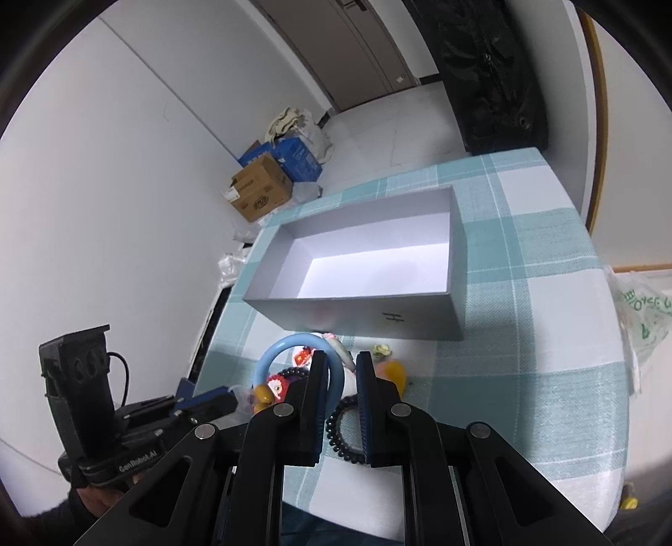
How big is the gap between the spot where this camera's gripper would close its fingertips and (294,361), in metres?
0.116

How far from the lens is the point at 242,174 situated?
3.733 feet

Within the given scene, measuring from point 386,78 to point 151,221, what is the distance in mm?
2206

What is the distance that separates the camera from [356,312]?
0.176m

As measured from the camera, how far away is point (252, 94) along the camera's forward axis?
1.310 meters

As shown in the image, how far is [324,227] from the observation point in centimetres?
25.6

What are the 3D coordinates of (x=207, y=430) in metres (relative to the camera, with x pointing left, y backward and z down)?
(0.041, -0.063, 0.042)

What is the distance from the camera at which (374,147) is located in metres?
1.328

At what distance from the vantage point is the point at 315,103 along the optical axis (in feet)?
6.501

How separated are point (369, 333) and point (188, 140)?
4.389 ft

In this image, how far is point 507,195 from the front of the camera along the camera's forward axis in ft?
0.696

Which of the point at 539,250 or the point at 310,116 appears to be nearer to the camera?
the point at 539,250

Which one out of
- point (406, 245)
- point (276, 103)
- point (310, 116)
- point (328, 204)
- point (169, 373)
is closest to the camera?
point (406, 245)

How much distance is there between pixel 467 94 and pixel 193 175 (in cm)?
118.3

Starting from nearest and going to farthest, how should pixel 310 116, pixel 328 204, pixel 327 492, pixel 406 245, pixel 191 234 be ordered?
pixel 327 492 → pixel 406 245 → pixel 328 204 → pixel 191 234 → pixel 310 116

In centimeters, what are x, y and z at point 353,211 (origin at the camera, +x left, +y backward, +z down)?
(-1.0, -22.7, -7.2)

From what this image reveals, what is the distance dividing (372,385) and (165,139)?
4.444 feet

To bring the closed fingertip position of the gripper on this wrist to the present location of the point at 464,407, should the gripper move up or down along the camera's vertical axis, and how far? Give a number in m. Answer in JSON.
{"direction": "down", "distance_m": 0.039}

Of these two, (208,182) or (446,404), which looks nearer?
(446,404)

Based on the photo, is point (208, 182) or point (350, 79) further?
point (350, 79)

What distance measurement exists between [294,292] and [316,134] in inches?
59.48

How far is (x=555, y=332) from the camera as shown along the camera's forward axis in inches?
5.20

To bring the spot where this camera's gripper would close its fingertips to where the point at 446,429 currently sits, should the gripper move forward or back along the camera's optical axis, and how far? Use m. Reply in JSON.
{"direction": "back", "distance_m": 0.059}

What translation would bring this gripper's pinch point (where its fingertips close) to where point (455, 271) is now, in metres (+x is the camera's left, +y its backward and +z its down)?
(-0.066, -0.014, -0.048)

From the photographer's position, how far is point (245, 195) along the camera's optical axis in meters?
1.100

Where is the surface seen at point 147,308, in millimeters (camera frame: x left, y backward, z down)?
(781, -821, 67)

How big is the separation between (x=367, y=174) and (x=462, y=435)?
129.2 cm
